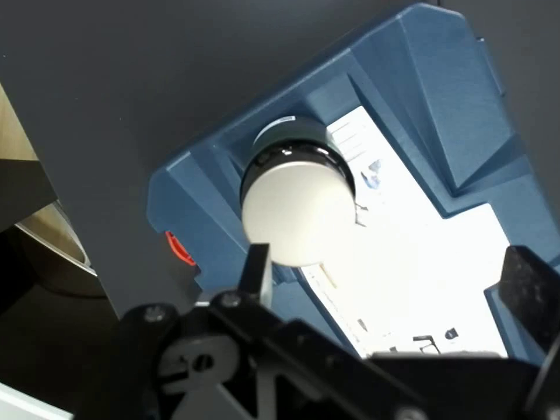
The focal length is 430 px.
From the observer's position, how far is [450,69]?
289 millimetres

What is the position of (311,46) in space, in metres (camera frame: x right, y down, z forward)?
(0.028, -0.143, 0.375)

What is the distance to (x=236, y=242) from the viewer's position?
0.349 m

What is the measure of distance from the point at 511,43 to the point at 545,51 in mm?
31

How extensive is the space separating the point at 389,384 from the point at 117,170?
0.402 metres

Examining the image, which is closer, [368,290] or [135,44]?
[368,290]

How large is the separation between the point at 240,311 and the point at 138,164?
0.346 meters

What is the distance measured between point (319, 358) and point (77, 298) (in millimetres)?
1602

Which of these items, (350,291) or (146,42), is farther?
(146,42)

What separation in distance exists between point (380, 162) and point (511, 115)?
6.25 inches

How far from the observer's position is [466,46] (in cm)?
28.3

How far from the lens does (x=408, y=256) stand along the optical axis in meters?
0.340

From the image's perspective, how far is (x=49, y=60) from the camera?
0.401 metres

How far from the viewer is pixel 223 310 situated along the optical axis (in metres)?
0.111

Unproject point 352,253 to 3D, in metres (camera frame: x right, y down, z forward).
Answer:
(0.059, 0.035, 0.343)

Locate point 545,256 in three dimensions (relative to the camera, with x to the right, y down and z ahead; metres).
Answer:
(0.214, 0.038, 0.331)

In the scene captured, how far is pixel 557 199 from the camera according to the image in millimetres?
402

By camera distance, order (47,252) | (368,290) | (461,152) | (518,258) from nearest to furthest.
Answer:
(518,258), (461,152), (368,290), (47,252)

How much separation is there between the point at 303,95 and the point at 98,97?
0.211 metres

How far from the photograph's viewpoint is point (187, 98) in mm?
399

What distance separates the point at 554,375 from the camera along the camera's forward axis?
7.7 centimetres

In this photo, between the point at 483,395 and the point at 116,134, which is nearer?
the point at 483,395

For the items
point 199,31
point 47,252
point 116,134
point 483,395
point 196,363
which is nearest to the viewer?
point 483,395
